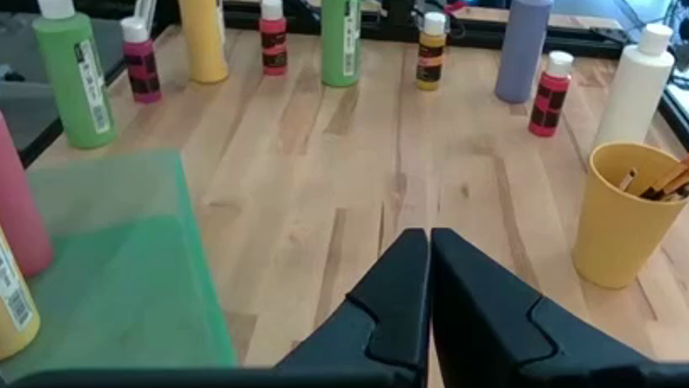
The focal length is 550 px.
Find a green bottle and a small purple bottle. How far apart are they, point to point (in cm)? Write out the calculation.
Green bottle: pixel (63, 26), depth ≈ 51.0 cm
Small purple bottle: pixel (531, 4), depth ≈ 65.5 cm
Gap across the image ≈ 48.0 cm
Depth gap = 65.5 - 51.0 = 14.5 cm
Straight-line distance = √(gap across the image² + depth gap²) = √(48.0² + 14.5²) = 50.1 cm
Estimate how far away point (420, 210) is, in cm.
53.9
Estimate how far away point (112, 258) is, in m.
0.460
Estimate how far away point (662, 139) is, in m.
0.678
